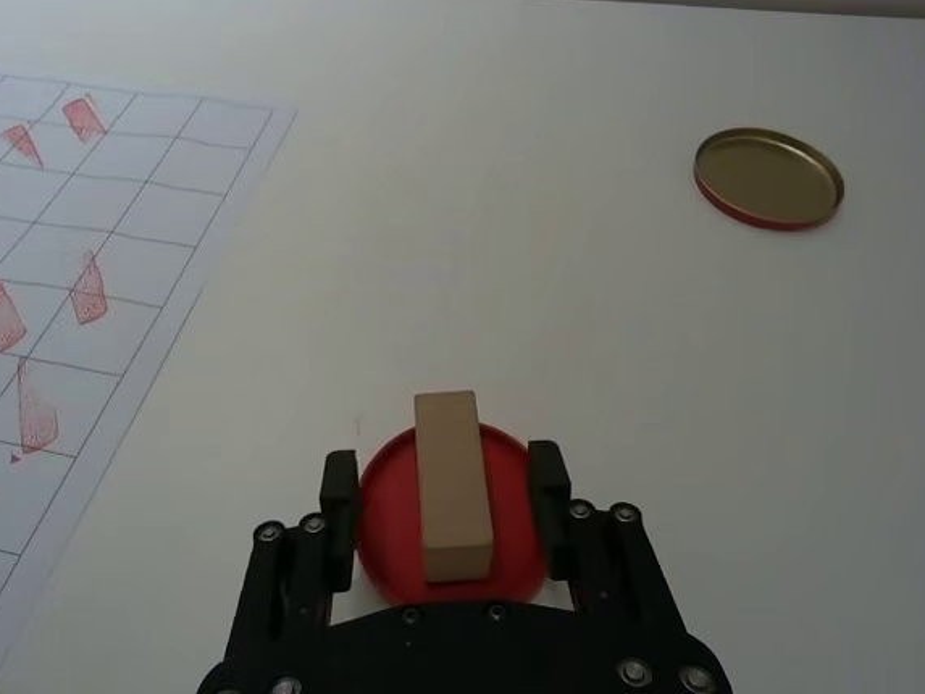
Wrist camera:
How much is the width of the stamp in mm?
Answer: 19 millimeters wide.
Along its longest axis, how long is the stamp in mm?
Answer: Looks like 50 millimeters.
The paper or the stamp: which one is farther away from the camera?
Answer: The paper is the more distant one.
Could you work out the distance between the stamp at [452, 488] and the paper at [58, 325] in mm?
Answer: About 175 millimeters.
